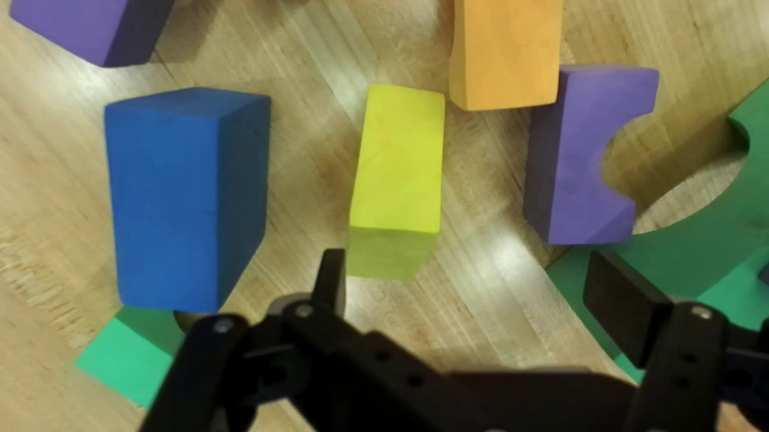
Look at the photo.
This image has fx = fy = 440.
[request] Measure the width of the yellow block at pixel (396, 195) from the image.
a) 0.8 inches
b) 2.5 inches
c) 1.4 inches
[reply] c
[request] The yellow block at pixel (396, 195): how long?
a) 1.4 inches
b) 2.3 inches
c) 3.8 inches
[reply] c
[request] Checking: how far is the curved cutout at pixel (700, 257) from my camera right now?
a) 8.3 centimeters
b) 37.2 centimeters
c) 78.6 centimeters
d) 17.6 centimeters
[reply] d
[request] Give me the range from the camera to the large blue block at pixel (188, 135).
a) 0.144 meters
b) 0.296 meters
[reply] a
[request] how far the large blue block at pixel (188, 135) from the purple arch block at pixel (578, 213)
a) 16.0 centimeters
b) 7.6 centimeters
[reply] a
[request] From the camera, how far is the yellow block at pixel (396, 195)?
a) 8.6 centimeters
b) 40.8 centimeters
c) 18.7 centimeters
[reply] c
